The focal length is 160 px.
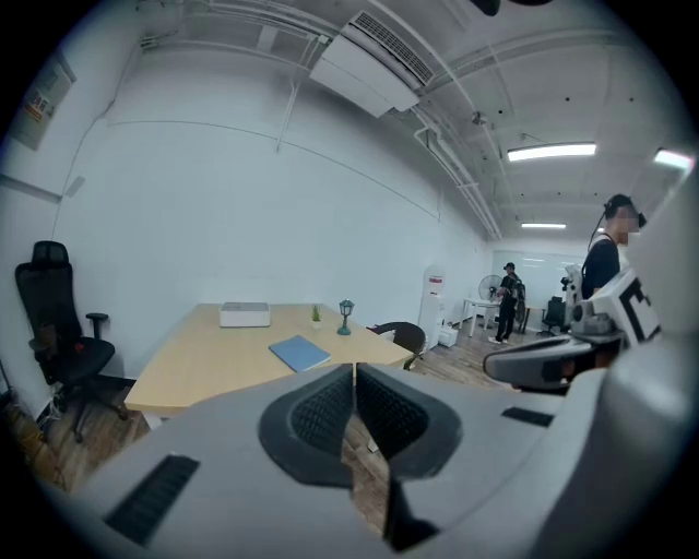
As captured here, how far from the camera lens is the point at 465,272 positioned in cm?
358.5

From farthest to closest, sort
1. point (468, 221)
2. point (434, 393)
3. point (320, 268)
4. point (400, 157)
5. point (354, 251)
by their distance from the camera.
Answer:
point (468, 221) > point (400, 157) > point (354, 251) > point (320, 268) > point (434, 393)

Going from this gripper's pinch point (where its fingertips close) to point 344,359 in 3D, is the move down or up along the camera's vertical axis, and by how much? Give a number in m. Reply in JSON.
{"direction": "down", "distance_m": 0.257}

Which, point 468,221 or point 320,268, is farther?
point 468,221

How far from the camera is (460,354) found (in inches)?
88.23

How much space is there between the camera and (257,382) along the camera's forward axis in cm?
38.9

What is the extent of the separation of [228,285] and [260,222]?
53.1 centimetres

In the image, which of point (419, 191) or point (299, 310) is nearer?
point (299, 310)

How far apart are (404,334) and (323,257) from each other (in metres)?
1.033

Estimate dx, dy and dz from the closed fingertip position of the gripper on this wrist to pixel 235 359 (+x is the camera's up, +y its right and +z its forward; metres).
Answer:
(-0.221, -0.408, 0.356)

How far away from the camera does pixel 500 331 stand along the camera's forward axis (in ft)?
8.570

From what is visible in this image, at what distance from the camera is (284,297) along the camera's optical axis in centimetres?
130.0

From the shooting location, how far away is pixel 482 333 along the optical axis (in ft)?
10.432

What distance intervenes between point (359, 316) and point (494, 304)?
343.4 centimetres

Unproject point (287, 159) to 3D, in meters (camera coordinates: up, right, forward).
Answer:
(1.029, -0.545, 1.172)

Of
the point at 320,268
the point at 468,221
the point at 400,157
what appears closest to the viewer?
the point at 320,268

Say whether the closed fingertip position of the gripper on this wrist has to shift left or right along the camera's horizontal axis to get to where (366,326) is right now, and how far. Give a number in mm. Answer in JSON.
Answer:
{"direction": "right", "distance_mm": 145}

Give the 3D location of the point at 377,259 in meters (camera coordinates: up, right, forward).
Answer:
(0.237, 0.288, 1.833)

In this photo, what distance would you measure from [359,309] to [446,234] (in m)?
2.318

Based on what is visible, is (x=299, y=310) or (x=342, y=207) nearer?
(x=299, y=310)

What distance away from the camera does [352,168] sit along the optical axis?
1541 mm

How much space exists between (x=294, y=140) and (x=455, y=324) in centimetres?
456.5

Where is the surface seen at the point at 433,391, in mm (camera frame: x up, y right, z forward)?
(-51, 37, 63)

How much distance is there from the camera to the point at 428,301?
2.397m

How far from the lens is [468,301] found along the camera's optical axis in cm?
333.7

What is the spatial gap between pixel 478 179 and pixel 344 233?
3718 mm

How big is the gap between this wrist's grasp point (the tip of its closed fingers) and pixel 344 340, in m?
0.723
